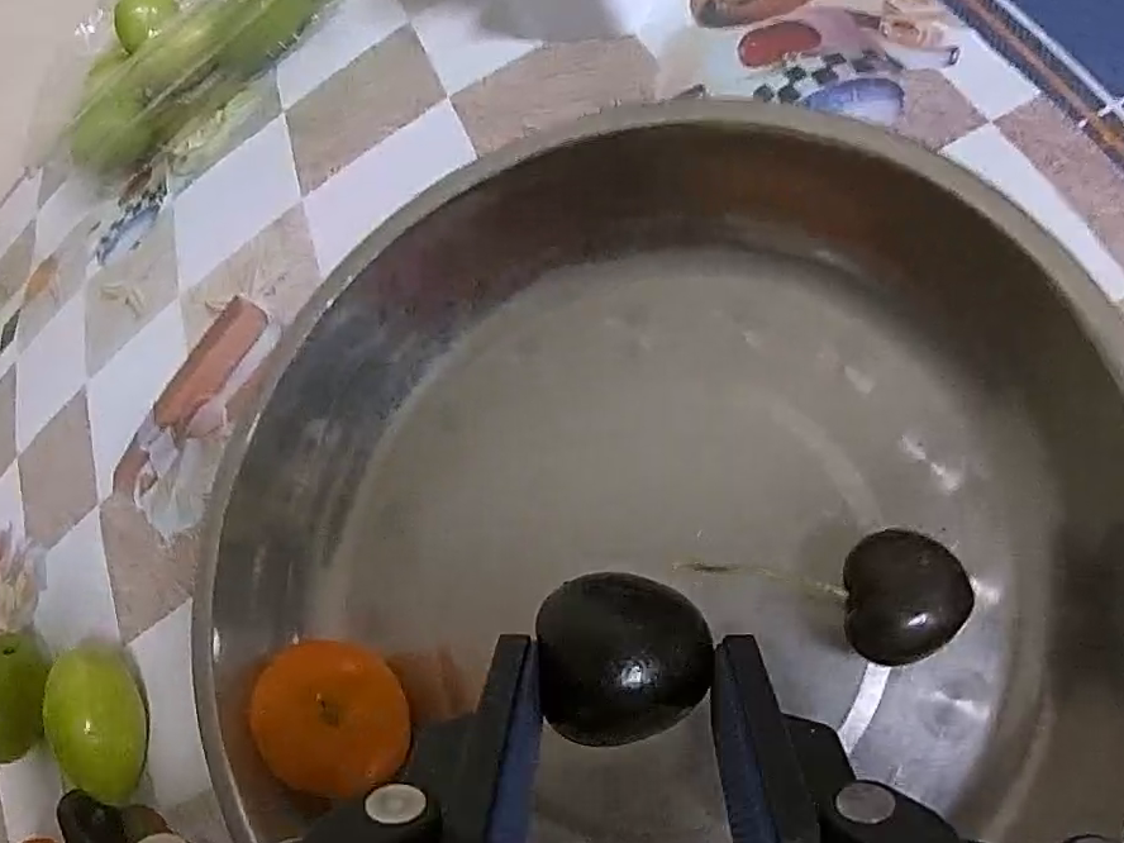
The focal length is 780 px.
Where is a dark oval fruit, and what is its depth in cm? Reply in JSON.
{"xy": [623, 661], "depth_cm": 11.5}
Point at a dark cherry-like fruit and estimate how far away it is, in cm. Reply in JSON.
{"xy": [910, 598], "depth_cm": 14.2}
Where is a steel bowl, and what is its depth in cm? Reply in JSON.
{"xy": [699, 199], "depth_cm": 19.0}
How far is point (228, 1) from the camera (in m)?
0.261
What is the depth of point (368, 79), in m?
0.274
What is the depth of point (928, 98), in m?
0.191
